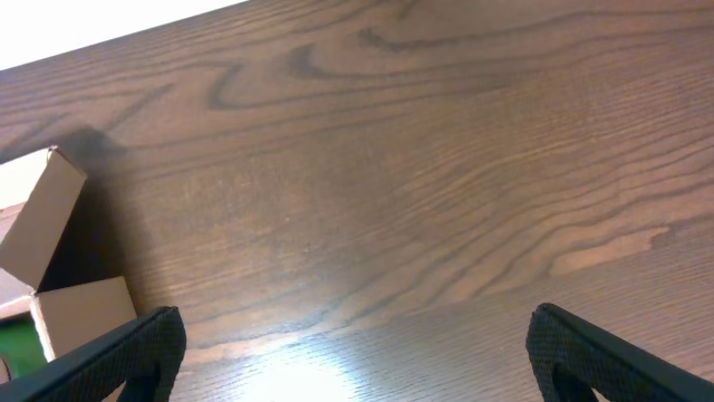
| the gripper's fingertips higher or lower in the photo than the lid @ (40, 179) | lower |
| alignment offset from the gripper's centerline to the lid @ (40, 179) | left 0.267 meters; down 0.039 meters |
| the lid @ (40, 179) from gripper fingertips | 0.342 meters |
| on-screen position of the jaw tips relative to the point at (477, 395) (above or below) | above |
